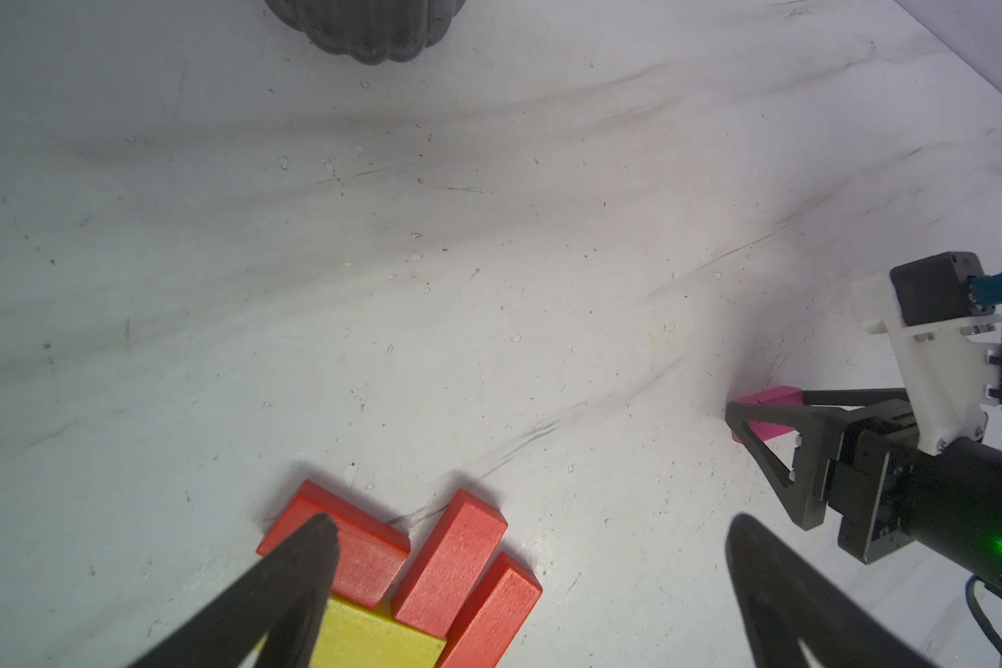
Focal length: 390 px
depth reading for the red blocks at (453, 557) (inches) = 8
